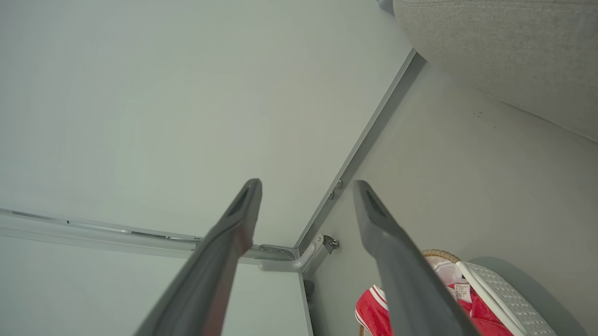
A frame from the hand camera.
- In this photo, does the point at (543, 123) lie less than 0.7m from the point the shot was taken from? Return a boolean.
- true
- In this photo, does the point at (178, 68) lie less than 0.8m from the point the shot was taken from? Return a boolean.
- true
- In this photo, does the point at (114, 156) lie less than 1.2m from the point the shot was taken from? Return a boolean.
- true
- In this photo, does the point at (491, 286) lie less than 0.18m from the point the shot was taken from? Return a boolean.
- false
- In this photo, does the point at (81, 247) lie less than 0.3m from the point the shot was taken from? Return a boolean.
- false
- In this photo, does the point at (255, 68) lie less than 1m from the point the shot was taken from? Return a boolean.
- true
